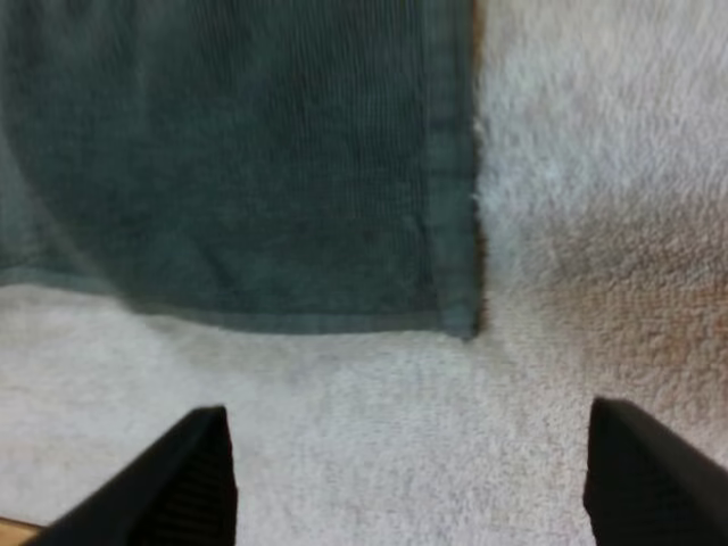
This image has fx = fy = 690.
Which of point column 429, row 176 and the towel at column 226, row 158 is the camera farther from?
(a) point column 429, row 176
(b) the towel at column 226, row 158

b

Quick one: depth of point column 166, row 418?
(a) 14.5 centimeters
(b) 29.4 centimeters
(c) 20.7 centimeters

b

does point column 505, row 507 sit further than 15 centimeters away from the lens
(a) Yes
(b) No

a

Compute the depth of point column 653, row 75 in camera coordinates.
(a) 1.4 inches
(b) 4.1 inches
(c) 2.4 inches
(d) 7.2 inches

d

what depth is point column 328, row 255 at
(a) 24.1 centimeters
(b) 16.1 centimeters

a

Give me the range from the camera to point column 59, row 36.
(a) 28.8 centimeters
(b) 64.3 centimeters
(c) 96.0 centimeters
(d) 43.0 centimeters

a

